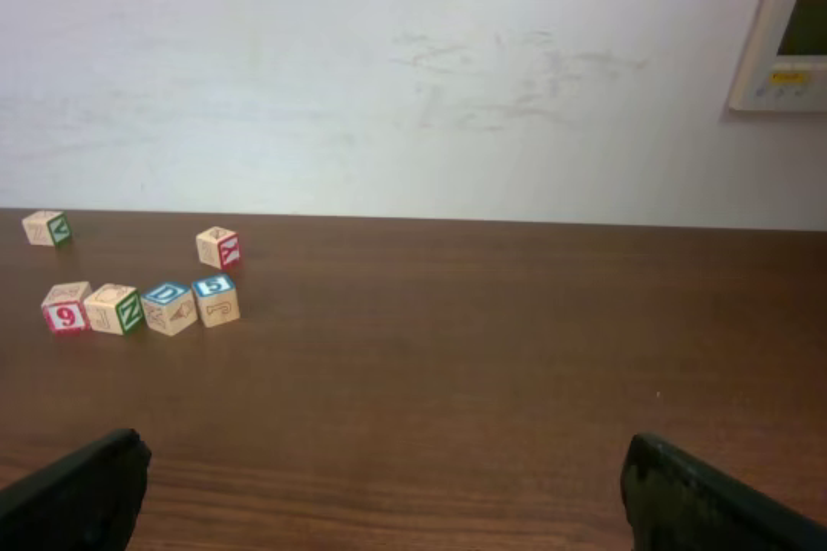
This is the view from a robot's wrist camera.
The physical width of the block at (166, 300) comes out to 40 mm.
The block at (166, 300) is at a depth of 401 mm.
